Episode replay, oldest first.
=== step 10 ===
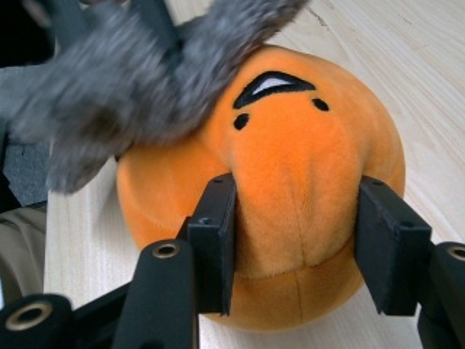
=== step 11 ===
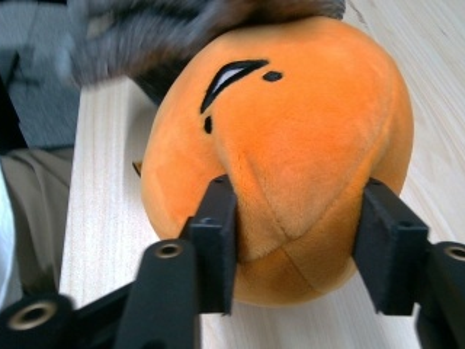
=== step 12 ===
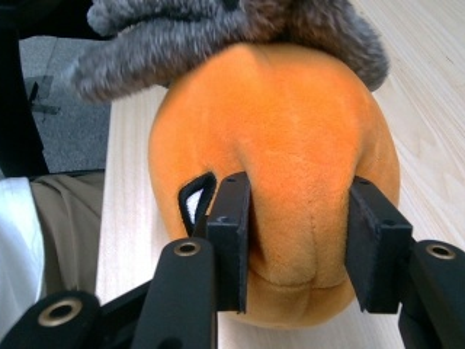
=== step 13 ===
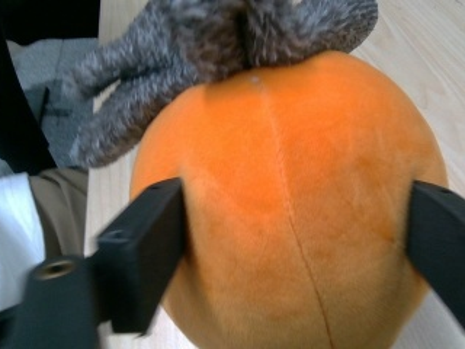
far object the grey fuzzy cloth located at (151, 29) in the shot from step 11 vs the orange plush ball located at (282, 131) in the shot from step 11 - The grey fuzzy cloth.
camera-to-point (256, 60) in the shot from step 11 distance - 10 cm.
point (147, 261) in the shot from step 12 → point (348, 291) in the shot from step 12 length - 13 cm.
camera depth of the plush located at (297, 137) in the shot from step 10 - 8 cm.
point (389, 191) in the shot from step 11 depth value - 8 cm.
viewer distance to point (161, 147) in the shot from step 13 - 9 cm.
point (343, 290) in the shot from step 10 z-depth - 9 cm.
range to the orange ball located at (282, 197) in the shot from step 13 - 7 cm.
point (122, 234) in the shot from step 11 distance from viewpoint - 19 cm.
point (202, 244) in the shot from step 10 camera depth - 7 cm.
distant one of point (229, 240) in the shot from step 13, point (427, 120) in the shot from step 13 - Point (427, 120) in the shot from step 13.
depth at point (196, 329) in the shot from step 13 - 9 cm.
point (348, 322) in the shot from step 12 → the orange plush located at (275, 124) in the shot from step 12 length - 13 cm.
